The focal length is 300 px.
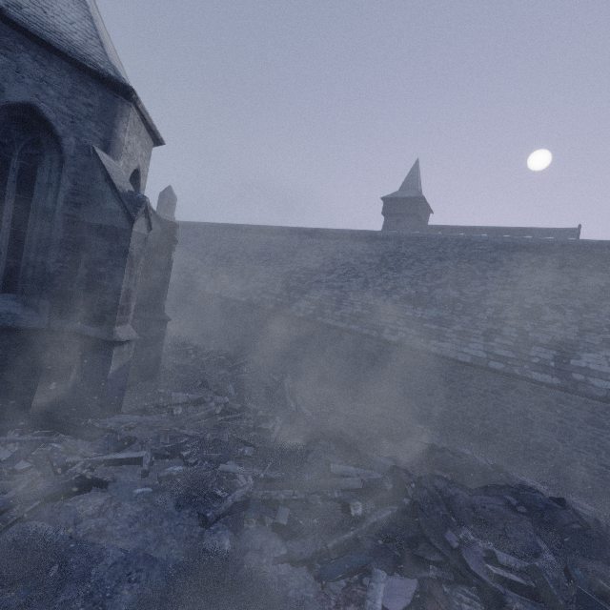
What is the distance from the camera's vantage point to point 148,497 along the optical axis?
532 centimetres

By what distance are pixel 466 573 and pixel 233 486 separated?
4062 mm

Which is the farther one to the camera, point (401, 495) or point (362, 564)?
point (401, 495)

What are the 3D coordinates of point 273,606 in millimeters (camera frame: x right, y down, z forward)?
(-383, 3618, 3658)

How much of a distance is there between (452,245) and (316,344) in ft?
31.1

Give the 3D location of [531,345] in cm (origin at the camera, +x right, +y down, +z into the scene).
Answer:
(788, 141, 1062)

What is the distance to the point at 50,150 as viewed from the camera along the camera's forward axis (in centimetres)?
605

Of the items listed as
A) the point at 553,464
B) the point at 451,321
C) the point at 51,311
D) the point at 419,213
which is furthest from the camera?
the point at 419,213

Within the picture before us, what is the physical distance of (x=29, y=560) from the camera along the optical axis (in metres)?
3.61

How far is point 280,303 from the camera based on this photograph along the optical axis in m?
16.5

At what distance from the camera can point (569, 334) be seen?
10586mm

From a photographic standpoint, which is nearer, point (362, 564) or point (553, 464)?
point (362, 564)

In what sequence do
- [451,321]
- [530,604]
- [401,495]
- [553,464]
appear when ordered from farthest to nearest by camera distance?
1. [451,321]
2. [553,464]
3. [401,495]
4. [530,604]

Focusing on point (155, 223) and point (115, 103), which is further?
point (155, 223)

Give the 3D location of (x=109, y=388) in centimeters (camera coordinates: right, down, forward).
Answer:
(-417, 178, 650)

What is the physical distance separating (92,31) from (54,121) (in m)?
2.43

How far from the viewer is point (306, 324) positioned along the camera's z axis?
1509 centimetres

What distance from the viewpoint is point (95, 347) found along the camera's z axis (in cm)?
640

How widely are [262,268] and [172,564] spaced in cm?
1734

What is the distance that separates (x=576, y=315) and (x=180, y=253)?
25.9 meters

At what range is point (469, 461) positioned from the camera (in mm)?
7824

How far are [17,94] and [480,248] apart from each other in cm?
1779

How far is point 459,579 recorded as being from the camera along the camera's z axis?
4586 millimetres
